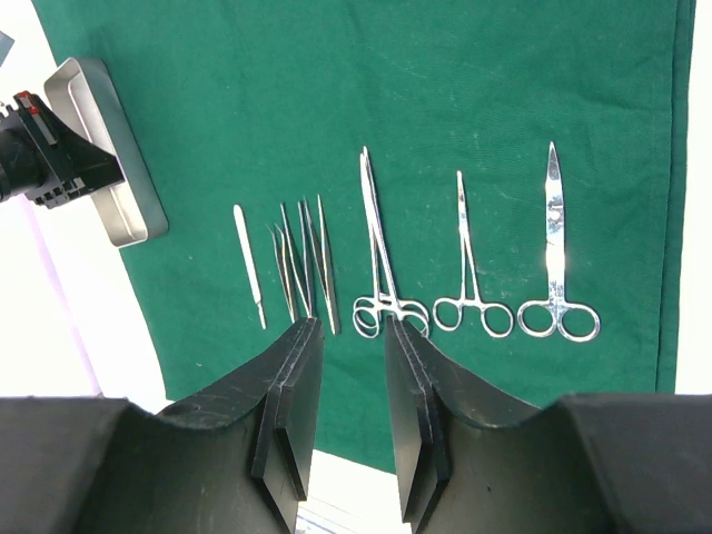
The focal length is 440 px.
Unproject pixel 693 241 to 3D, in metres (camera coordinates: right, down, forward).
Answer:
(0.194, -0.013, 0.247)

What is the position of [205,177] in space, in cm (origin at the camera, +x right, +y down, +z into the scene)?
(-15.0, -8.9, 44.3)

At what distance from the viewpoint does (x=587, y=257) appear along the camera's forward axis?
0.279 m

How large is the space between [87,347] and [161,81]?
1.772ft

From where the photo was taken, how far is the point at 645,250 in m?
0.260

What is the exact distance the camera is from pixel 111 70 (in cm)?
46.0

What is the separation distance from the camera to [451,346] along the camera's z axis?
0.358m

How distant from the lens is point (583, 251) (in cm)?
28.0

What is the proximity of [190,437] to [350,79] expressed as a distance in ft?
1.056

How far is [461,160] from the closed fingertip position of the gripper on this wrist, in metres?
0.193

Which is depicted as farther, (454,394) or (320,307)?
(320,307)

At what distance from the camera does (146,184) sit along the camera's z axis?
0.488 meters

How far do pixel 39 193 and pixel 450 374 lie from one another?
475 mm

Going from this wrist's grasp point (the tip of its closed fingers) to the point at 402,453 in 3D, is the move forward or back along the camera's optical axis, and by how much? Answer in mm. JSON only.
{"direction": "back", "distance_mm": 51}

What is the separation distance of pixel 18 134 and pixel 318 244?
11.42 inches

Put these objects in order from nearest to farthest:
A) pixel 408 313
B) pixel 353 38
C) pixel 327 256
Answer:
pixel 353 38 → pixel 408 313 → pixel 327 256

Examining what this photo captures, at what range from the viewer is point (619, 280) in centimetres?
27.4

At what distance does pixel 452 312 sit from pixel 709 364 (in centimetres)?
16.4

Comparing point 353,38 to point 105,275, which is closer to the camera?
point 353,38

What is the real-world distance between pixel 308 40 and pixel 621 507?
1.177 feet

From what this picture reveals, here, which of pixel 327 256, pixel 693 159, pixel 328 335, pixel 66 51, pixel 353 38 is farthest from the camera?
pixel 66 51

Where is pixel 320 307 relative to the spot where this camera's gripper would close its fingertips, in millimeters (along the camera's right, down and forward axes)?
(-28, 21, 270)

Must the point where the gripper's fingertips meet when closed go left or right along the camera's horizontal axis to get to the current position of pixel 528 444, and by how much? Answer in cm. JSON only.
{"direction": "right", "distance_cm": 1.8}

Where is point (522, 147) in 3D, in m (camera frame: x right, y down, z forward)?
(0.107, -0.075, 0.278)

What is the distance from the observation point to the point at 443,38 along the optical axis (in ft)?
0.918

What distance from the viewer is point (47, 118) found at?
409mm

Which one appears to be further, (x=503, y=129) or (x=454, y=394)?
(x=503, y=129)
